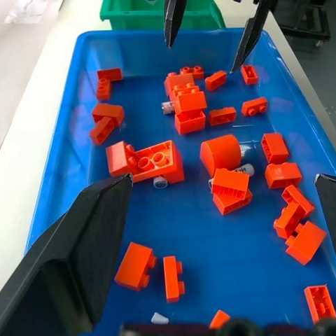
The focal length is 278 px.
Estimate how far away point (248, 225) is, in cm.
24.5
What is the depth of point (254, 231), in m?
0.242
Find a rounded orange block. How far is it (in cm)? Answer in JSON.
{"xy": [219, 153], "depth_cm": 25.8}
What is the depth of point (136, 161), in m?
0.263
